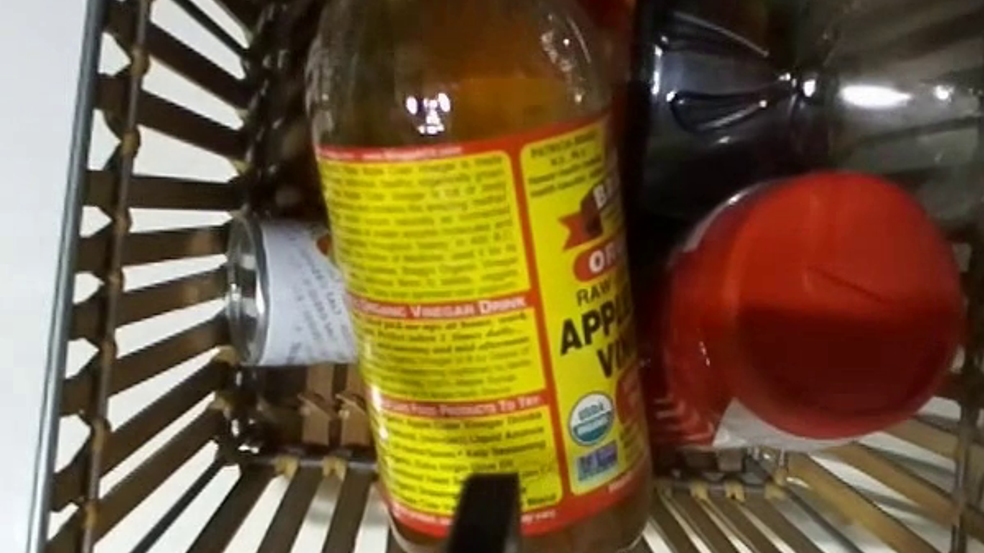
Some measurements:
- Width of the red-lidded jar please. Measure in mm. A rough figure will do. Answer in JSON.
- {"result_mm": 77}
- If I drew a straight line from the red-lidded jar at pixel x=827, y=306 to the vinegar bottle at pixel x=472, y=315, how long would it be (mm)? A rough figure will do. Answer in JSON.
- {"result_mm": 84}
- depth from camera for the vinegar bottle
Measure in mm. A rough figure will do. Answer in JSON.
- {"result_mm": 254}
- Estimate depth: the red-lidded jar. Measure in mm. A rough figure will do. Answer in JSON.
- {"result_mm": 281}
